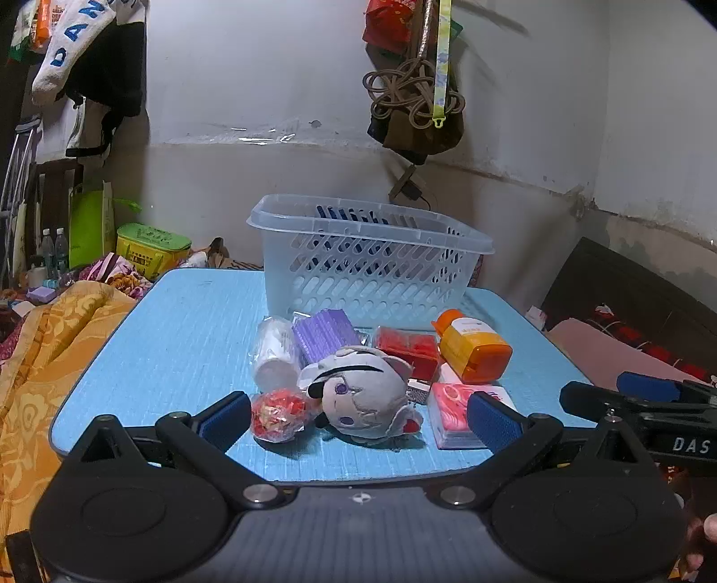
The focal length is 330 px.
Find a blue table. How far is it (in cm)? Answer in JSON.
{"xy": [179, 341], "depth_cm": 31.3}
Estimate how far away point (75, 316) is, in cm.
63.8
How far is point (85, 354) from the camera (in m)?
0.492
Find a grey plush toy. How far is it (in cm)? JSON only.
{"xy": [363, 395], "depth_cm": 21.1}
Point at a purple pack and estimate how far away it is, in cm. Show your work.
Location: (325, 334)
Edges: (297, 342), (353, 326)
Span in the image = √((353 - 297)² + (342 - 326)²) = 58 px
Physical span ≈ 4.9 cm
Distance = focal length × physical span / span in the image = 330 × 4.9 / 58 = 27.9 cm
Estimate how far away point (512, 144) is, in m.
1.032
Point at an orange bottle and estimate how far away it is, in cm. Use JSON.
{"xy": [473, 348], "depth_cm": 26.4}
